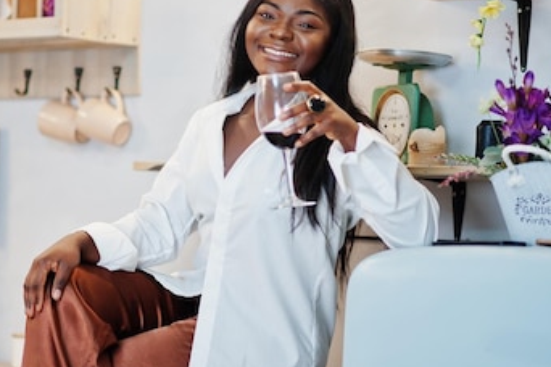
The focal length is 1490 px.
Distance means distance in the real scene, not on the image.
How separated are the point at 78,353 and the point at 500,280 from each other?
827 mm

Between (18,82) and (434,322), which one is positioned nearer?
(434,322)

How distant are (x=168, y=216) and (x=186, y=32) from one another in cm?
66

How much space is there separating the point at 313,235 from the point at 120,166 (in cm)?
95

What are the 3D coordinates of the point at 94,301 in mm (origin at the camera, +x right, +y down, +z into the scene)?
(-345, 225, 2822)

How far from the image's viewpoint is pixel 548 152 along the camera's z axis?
265 centimetres

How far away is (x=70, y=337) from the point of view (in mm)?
2757

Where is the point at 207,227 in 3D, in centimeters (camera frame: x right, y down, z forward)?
(-15, 10, 321)

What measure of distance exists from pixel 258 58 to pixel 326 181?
29 centimetres

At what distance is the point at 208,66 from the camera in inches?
139

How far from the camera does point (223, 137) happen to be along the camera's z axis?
297 cm

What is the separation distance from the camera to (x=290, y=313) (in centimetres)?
281

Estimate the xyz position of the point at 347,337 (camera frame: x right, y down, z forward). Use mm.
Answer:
(123, 264, 2568)

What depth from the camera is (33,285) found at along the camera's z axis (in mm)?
2770

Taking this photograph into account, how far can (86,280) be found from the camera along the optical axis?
283 centimetres

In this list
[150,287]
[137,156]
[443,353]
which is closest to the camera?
[443,353]

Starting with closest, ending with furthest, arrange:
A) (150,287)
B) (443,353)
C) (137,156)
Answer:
1. (443,353)
2. (150,287)
3. (137,156)

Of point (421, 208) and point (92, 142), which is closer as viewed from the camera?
point (421, 208)

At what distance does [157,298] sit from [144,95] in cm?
75

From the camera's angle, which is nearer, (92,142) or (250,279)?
(250,279)

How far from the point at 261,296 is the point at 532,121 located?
597 mm

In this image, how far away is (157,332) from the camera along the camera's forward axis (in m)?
2.87

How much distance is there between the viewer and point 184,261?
3.52m
